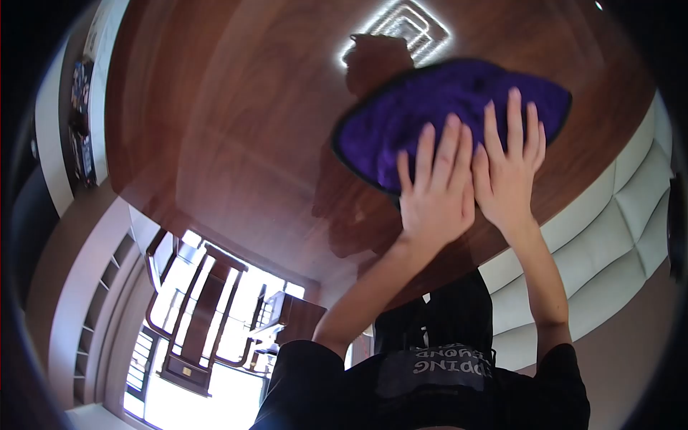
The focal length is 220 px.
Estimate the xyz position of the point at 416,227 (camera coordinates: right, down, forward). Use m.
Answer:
(0.087, 0.000, 0.275)

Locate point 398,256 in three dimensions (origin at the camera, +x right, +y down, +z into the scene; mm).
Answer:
(68, 40, 300)

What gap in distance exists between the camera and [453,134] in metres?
0.203

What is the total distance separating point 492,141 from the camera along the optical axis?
7.77 inches

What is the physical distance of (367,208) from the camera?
1.010 ft

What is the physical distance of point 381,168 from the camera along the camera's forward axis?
243 millimetres

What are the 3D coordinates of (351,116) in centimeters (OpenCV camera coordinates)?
(0.3, -11.9, 21.5)

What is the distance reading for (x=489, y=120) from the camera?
185 millimetres

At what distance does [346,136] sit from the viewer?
23.0cm

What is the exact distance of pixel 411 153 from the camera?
23.3cm

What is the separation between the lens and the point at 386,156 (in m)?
0.221

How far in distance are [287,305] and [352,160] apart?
779 millimetres

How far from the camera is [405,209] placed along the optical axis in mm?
278
